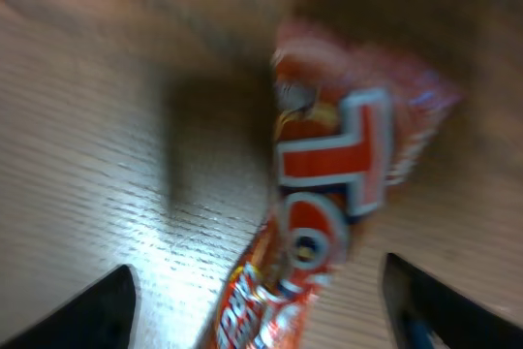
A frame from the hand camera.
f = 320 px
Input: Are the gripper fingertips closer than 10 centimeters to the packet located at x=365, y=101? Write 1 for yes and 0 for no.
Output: 1
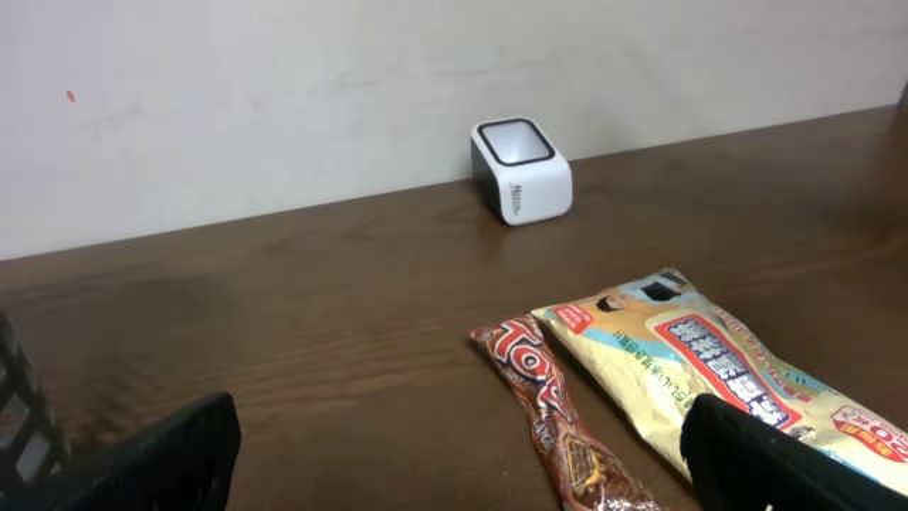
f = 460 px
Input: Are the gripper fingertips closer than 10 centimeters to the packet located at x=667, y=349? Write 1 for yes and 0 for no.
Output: 0
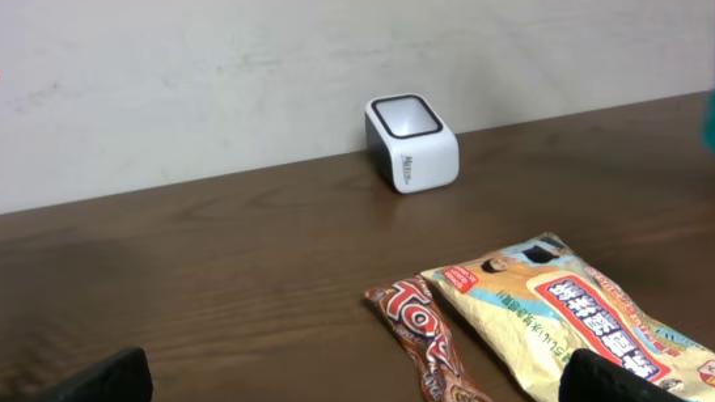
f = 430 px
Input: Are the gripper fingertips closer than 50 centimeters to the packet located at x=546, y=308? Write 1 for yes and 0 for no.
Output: 1
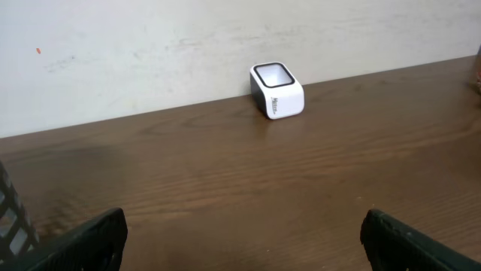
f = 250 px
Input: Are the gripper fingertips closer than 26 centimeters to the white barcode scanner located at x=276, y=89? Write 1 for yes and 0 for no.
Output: 0
